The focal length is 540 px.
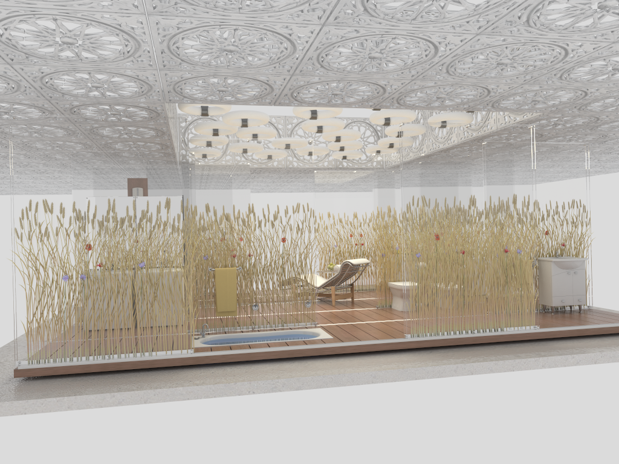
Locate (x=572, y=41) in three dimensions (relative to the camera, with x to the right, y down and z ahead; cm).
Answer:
(211, -153, 429)

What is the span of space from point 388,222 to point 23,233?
18.2ft

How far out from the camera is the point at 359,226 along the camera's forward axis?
1154 centimetres

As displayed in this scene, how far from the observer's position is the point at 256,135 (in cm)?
959

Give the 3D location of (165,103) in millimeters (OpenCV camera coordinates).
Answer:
(-1693, -1515, 6323)

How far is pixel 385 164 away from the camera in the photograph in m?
9.03

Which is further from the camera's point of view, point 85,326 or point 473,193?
point 473,193

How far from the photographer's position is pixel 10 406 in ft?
16.1

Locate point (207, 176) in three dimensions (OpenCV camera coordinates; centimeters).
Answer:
(-137, -75, 717)

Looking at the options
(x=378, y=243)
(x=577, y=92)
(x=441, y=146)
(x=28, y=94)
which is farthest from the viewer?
(x=378, y=243)

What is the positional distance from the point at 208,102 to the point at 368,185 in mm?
6095

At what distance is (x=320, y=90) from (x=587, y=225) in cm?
526

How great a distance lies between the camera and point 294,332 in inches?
282

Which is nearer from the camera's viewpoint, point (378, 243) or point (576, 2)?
point (576, 2)

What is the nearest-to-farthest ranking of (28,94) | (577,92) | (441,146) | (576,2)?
1. (576,2)
2. (28,94)
3. (577,92)
4. (441,146)

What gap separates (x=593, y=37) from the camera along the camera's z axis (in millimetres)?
4234

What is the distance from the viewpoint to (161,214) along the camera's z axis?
5.84m

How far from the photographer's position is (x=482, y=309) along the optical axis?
6646 mm

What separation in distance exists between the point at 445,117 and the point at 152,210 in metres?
4.80

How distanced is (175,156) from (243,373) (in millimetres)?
2454

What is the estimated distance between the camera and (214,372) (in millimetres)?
5743

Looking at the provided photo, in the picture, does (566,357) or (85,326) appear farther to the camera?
(566,357)

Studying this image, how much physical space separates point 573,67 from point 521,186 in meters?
2.03
